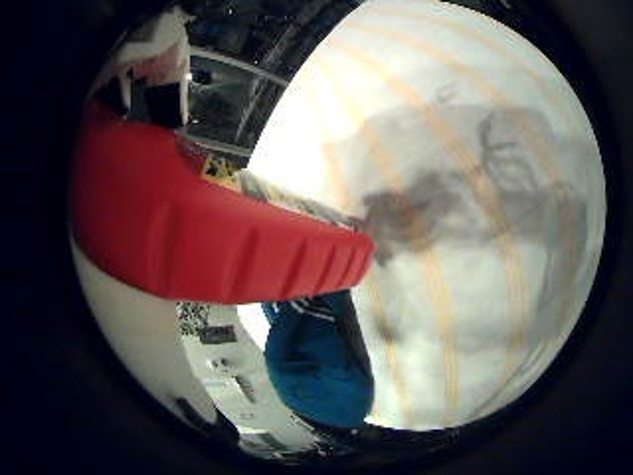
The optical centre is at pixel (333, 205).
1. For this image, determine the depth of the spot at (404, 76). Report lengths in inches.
5.4 in.
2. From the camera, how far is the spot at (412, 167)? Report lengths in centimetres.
12.8 cm.
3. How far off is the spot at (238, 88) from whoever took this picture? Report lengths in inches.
108.6 in.
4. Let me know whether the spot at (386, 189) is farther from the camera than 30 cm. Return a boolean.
False
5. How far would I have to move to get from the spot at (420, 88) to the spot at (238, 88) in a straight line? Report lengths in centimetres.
457.7 cm.
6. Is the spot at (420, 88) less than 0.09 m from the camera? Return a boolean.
False
